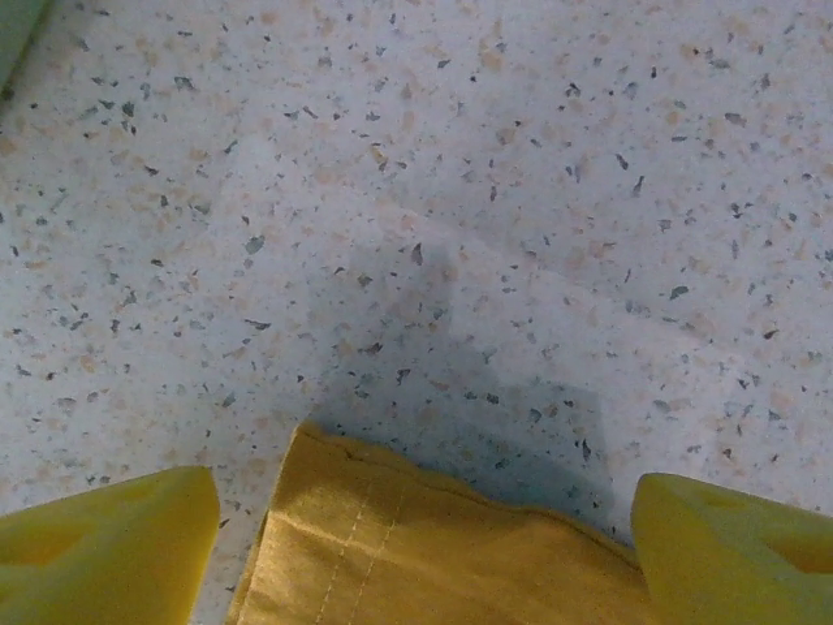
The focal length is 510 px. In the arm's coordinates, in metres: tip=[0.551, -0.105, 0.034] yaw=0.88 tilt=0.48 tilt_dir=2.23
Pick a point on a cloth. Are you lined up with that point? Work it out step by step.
Cloth: at (371, 539)
Where the gripper would land: (417, 477)
Offset right in the image ≈ -0.010 m
Offset up in the image ≈ -0.013 m
Image right, in the arm's axes = (cos(yaw), sin(yaw)) = (cos(0.88), sin(0.88)) = (0.637, 0.771)
Image up, in the arm's axes = (-sin(yaw), cos(yaw)) = (-0.771, 0.637)
Move = offset right · image right + offset up · image up = -0.010 · (0.637, 0.771) + (-0.013) · (-0.771, 0.637) = (0.004, -0.016) m
Goal = tip + move = (0.551, -0.105) + (0.004, -0.016) = (0.555, -0.121) m
Distance to move = √(0.004² + (-0.016)²) = 0.016 m
Lined up (within 0.02 m)? 0.016 < 0.02, so yes
